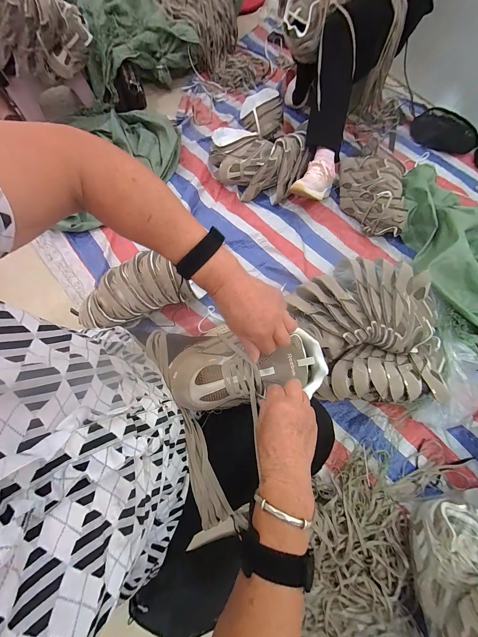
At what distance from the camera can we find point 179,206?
27.6 centimetres

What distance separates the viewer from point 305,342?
39.4 centimetres

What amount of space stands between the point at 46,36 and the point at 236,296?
120.7 cm

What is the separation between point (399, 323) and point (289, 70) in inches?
51.69

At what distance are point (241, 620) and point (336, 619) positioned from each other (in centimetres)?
67.2

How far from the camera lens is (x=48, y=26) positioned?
2.671 ft

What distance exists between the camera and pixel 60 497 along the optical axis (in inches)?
7.04

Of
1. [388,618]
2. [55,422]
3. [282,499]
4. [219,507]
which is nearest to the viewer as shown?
[55,422]

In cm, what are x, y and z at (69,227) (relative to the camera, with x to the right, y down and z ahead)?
(-61.2, -32.9, 91.3)

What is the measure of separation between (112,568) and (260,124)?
1.33 meters

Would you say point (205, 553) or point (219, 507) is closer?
point (219, 507)

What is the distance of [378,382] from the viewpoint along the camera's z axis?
628mm

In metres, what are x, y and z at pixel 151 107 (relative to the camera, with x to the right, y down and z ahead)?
(-0.397, -0.957, 1.146)

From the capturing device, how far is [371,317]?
61.9 cm

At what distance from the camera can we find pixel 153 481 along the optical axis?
26.6 cm

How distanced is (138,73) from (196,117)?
338 mm

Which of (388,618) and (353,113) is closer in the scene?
(388,618)

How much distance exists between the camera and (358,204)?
936mm

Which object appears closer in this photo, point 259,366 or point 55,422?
point 55,422

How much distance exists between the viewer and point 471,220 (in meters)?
0.81

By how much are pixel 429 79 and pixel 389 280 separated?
1.35 meters

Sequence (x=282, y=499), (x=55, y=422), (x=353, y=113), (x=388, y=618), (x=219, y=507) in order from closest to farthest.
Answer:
1. (x=55, y=422)
2. (x=282, y=499)
3. (x=219, y=507)
4. (x=388, y=618)
5. (x=353, y=113)

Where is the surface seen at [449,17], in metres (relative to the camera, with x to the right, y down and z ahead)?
(0.904, -1.291, 1.084)
